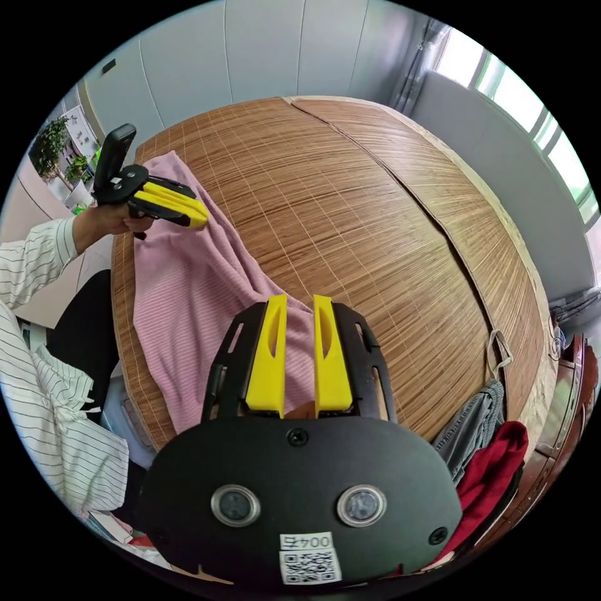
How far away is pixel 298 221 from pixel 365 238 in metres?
0.170

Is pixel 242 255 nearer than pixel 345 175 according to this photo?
Yes

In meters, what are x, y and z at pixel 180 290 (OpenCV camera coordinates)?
(-0.256, -0.031, 0.315)

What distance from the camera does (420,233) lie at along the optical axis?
0.419 m

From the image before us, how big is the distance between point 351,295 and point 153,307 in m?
0.429

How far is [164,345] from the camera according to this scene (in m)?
0.282

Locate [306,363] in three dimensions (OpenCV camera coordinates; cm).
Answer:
(0.7, 9.8, 28.7)

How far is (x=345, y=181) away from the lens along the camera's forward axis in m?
0.442

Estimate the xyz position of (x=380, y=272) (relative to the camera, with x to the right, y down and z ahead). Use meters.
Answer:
(0.184, -0.078, 0.381)

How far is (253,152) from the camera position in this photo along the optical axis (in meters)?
0.451

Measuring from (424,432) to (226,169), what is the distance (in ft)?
3.035

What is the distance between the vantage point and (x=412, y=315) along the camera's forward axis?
1.197 feet

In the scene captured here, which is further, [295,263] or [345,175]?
[345,175]

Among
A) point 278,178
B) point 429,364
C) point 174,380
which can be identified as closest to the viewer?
point 174,380

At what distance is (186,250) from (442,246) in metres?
0.700

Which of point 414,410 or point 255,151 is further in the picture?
point 255,151

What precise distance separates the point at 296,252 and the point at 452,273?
1.519 ft

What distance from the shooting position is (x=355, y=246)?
1.279 ft

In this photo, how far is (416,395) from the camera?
1.059ft

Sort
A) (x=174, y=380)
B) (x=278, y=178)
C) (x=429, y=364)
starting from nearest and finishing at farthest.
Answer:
(x=174, y=380) → (x=429, y=364) → (x=278, y=178)

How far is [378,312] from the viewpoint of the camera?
1.180 ft

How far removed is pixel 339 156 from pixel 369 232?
1.125ft

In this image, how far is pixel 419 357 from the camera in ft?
1.128
